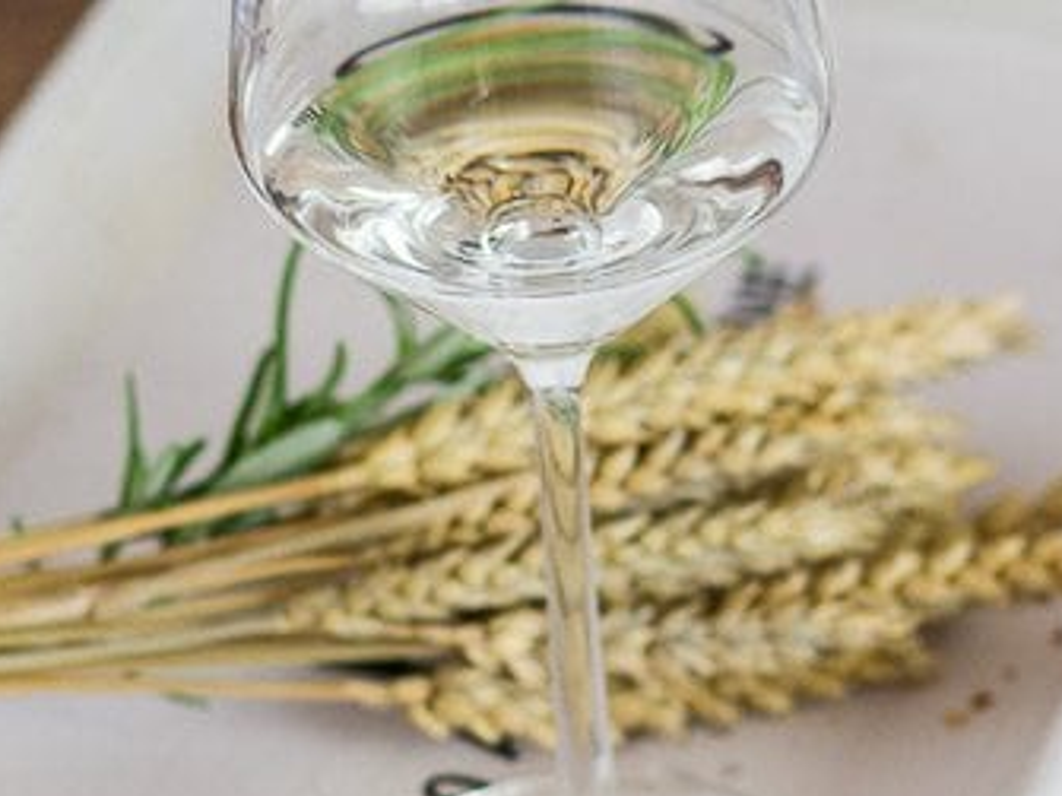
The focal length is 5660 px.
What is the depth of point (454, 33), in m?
0.805
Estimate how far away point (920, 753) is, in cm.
90.7
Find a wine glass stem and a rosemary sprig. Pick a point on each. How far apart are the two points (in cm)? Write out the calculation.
Wine glass stem: pixel (578, 661), depth ≈ 84.2 cm
Rosemary sprig: pixel (305, 413), depth ≈ 90.5 cm
Offset in the image plane ≈ 6.5 cm
Depth offset = 90.5 - 84.2 = 6.3 cm
Total distance = √(offset in the image plane² + depth offset²) = √(6.5² + 6.3²) = 9.1 cm
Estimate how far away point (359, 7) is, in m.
0.801
